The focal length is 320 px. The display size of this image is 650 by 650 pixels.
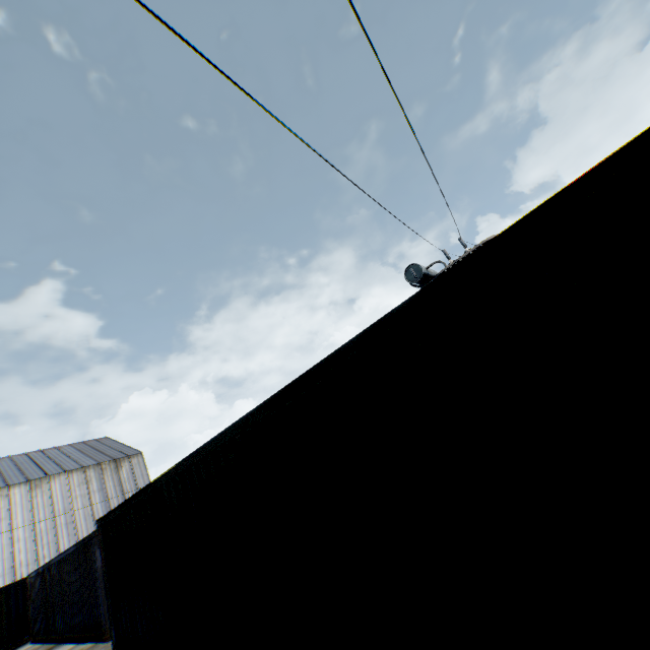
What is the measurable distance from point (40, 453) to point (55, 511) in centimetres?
1357

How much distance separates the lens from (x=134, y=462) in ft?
123

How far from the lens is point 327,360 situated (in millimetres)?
3621

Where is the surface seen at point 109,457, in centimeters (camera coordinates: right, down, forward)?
(-2482, 1524, 3738)

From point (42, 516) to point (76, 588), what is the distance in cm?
2622

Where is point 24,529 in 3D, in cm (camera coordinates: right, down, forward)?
(-2645, 1803, 2864)

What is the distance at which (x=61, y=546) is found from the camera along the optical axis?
1148 inches

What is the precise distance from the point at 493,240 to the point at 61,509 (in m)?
42.9

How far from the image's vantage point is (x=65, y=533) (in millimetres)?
29953

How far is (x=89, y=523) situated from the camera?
3145cm

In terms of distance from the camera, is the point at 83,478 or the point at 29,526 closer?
the point at 29,526

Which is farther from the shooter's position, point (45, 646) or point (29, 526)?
point (29, 526)

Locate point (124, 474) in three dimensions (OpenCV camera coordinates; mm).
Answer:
(-22277, 16637, 36094)

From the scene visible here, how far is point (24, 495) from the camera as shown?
30.3 meters

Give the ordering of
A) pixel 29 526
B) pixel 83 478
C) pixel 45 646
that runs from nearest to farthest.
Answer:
pixel 45 646 < pixel 29 526 < pixel 83 478

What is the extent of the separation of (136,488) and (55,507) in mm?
6970

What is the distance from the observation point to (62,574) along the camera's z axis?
512 inches

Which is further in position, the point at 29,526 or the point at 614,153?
the point at 29,526

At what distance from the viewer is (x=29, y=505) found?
98.3 ft

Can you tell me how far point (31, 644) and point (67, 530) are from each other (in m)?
18.1

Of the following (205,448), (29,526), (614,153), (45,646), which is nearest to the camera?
(614,153)

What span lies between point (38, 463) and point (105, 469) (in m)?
7.72

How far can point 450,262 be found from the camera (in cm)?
1300
